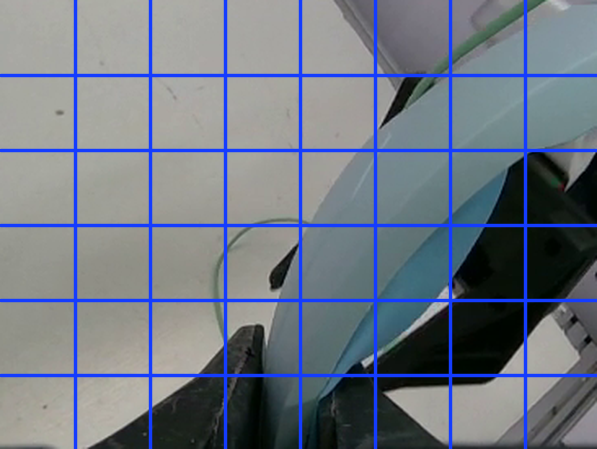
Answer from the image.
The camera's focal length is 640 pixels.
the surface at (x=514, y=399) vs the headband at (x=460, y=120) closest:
headband at (x=460, y=120)
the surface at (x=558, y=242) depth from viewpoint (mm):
250
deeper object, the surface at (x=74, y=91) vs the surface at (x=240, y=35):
surface at (x=240, y=35)
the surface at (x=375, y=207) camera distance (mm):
97
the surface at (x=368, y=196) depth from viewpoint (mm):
99
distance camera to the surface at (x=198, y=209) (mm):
603
